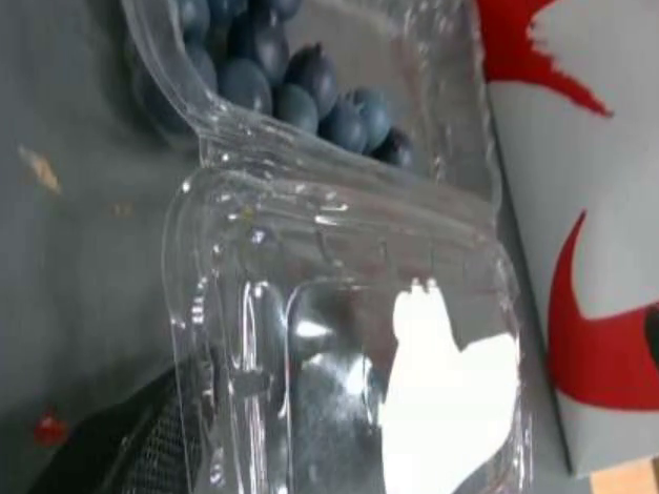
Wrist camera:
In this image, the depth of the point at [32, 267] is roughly 4.5 inches.
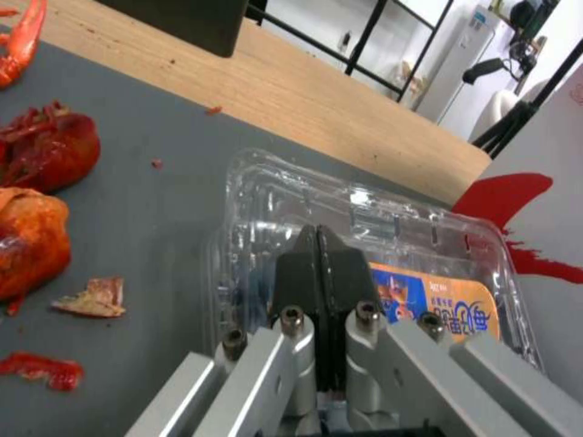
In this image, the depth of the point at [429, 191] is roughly 15.4 inches.
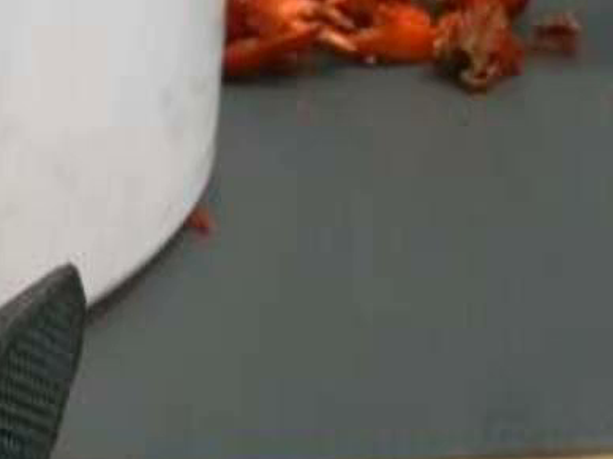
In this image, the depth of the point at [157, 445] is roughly 6.0 inches.
